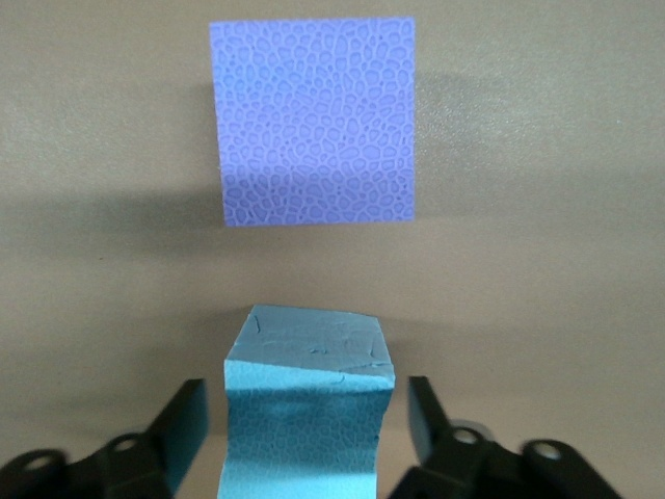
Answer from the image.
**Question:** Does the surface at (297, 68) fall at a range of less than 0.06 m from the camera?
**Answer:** No.

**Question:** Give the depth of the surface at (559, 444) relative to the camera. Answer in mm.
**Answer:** About 113 mm.

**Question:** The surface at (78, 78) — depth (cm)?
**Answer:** 16.6 cm, roughly.

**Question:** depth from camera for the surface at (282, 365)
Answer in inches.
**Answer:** Maybe 5.3 in.

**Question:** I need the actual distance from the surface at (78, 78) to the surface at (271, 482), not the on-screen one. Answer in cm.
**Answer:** I get 17.7 cm.

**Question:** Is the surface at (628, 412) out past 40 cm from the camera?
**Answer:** No.

